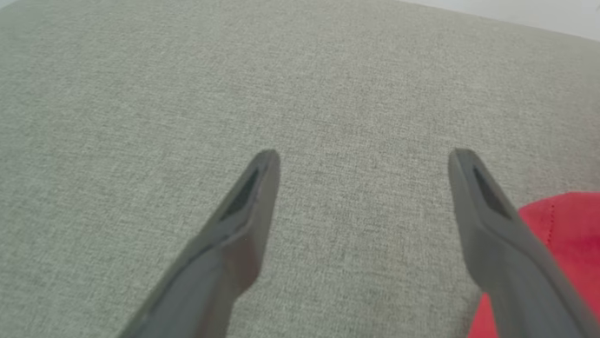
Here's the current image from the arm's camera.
Operator: I want to know how far the point at <357, 140> is from the camera. Measure in inches.
Robot: 9.3
Operator: The point at <460, 81> — depth in inches?
Robot: 11.2
Operator: Please tell me the depth of the point at <191, 320> as seen from the camera. Measure in inches.
Robot: 2.8
Operator: quick q: the point at <335, 283> farther from cam than the point at <324, 129>? (yes/no)
Robot: No.
Operator: Estimate how far from the lens the point at <280, 312> is. Measure in inches.
Robot: 6.8
Operator: How far from the camera would you say the point at <69, 177> is in inches?
Robot: 8.5
Operator: Any idea how far the point at <335, 283> is from the point at <191, 320> in inches?
Robot: 4.6
Operator: Roughly how far is the point at <280, 312> from the point at <324, 129> in the actual scene in inches?
Robot: 4.3
